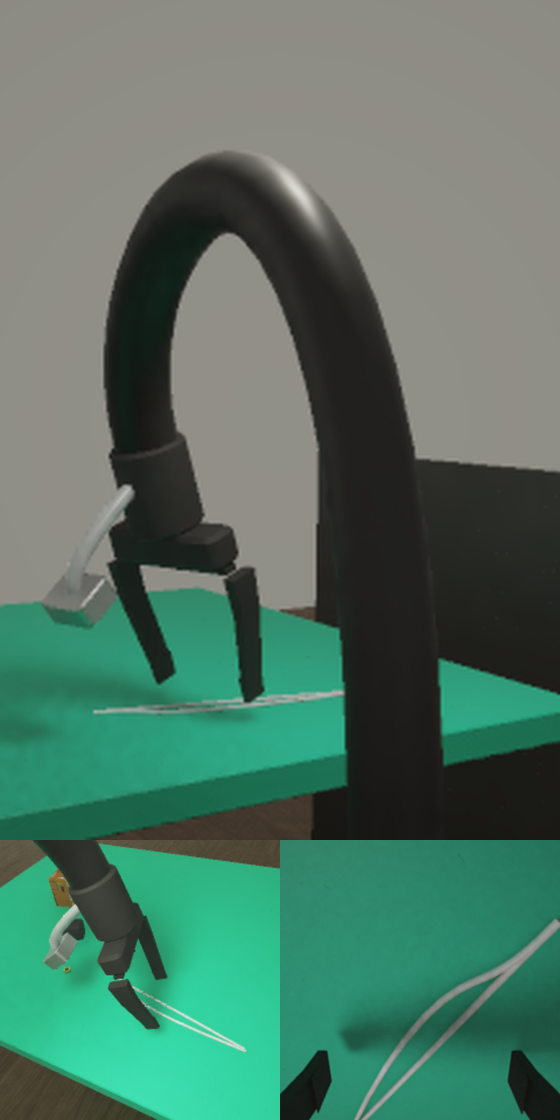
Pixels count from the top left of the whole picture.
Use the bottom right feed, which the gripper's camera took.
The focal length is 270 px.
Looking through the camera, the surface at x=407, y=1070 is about 20 cm away.
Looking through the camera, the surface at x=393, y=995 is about 15 cm away.
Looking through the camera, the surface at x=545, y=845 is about 10 cm away.
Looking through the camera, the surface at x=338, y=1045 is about 18 cm away.
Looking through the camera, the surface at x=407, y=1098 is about 23 cm away.
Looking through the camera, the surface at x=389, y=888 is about 11 cm away.
